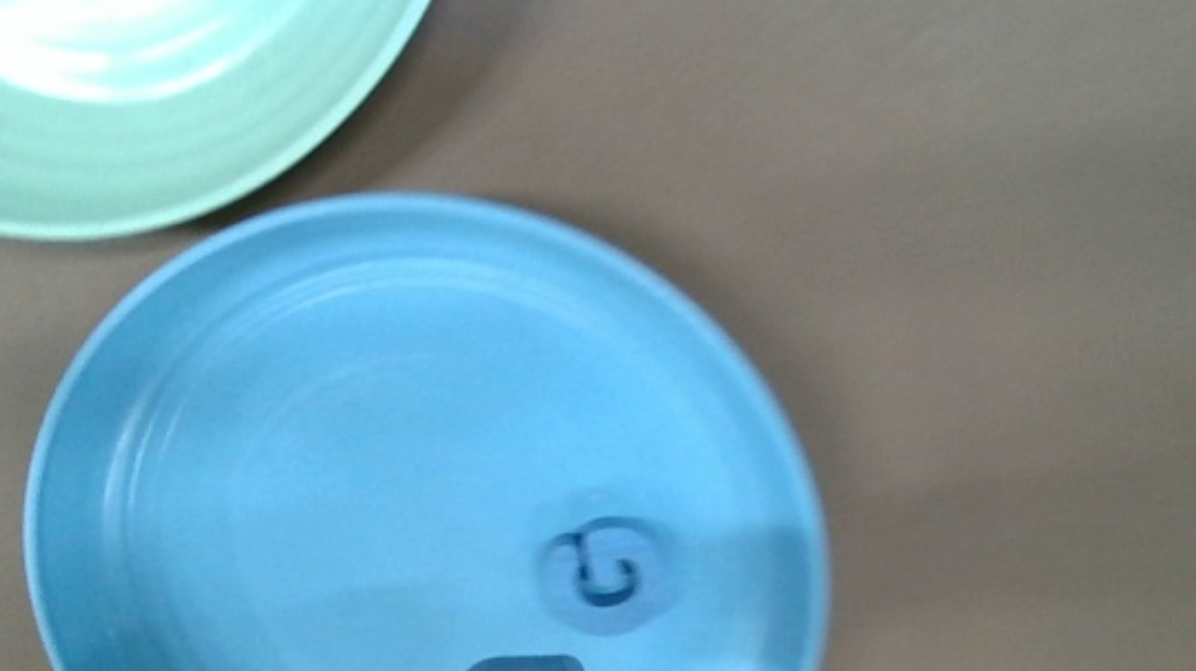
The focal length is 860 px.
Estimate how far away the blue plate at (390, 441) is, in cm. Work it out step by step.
Real size ≈ 20.3 cm
Edge pixels: (25, 535), (813, 486)
Size in the image = √((813 - 25)² + (535 - 486)²) = 790 px
Depth = focal length × real size / size in the image = 860 × 20.3 / 790 = 22.1 cm
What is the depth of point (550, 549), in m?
0.237
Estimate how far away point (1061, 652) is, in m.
0.248
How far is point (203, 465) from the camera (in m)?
0.239
